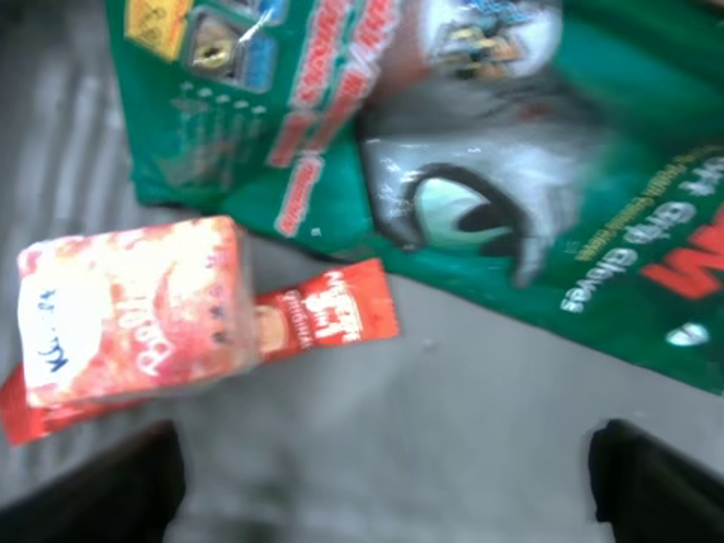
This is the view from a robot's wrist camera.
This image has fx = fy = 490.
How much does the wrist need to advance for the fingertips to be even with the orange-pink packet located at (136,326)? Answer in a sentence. To be level with the orange-pink packet located at (136,326), the gripper must still advance 65 mm.
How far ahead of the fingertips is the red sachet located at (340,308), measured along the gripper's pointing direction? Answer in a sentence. Measured along the approach axis, the fingertips are short of the red sachet located at (340,308) by 97 mm.
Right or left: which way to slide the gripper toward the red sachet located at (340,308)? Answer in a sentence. The side of the gripper that the red sachet located at (340,308) is on is the left.
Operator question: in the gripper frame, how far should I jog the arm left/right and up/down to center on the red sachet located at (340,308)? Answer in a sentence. To line the gripper up with the red sachet located at (340,308) in its own frame, it should move 20 mm to the left and 25 mm down.
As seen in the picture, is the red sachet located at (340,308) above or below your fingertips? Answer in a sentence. In the picture, the red sachet located at (340,308) is above the fingertips.
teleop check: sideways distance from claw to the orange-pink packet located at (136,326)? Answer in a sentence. With respect to the gripper tips, the lateral displacement of the orange-pink packet located at (136,326) is 84 mm to the left.
